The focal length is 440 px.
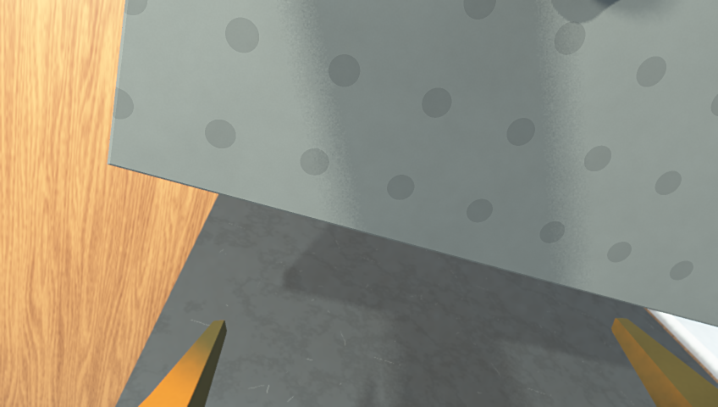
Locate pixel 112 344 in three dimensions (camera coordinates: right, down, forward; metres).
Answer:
(-0.801, 0.458, 1.425)

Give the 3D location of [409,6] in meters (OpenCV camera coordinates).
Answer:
(0.022, -0.087, 0.195)

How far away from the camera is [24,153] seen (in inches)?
44.21

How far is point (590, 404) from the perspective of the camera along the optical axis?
0.729 meters

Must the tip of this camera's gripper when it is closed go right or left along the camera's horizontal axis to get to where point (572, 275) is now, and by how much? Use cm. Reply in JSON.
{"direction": "right", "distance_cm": 11.8}

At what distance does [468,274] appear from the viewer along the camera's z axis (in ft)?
3.228

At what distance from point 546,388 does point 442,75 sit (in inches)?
27.16

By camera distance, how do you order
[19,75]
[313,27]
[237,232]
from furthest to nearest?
[19,75]
[237,232]
[313,27]

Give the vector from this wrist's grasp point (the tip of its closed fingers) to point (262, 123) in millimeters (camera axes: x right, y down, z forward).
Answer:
(-61, -67, 111)

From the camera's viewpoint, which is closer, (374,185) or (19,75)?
(374,185)

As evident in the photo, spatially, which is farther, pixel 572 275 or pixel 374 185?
pixel 572 275

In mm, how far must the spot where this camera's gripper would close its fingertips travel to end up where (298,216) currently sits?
860

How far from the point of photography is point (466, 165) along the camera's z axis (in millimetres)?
232

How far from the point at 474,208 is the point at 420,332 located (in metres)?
0.545

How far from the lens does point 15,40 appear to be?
1.003 meters

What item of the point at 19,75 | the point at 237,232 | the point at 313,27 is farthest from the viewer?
the point at 19,75

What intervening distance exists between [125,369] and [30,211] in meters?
0.615

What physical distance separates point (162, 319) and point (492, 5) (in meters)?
0.557

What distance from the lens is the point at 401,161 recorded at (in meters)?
0.228

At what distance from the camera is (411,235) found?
0.817 ft

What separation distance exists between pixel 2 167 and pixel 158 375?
974 mm

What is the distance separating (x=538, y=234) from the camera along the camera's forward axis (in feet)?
0.837

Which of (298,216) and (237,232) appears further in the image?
(298,216)

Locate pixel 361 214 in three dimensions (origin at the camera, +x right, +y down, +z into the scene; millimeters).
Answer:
(1, 6, 241)

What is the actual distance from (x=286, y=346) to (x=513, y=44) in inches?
20.56

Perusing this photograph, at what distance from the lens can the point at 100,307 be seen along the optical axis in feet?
4.447
